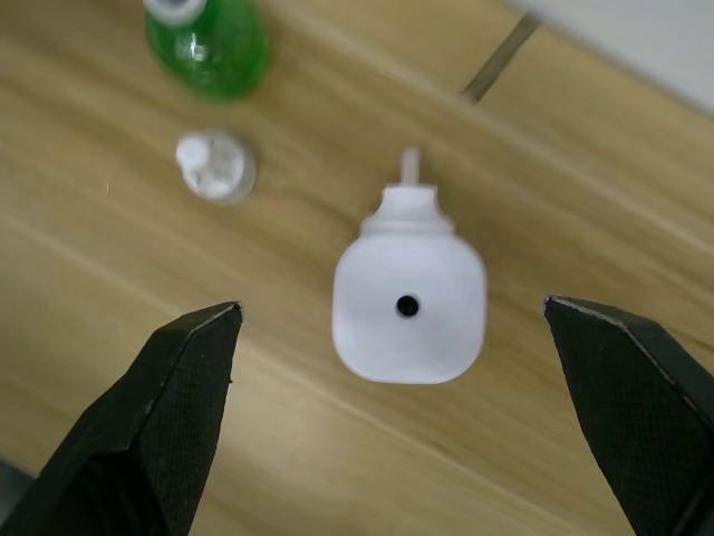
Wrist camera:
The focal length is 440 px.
Before the grasp: does the white cap @ [216, 164] fit within a 5 cm grip aperture? True or false?
Answer: true
Range to the green liquid bottle? Give it in centimeters. Leave out the unit.
Answer: 15.6
Estimate how far from the lens the white cap @ [216, 164] is. Give it in centimeters. Leave out the unit.
Answer: 17.0
How far apart, point to point, are the white cap @ [216, 164] and the green liquid bottle @ [212, 41]? Give it in centimeters. Leave out the unit.
Answer: 4.4
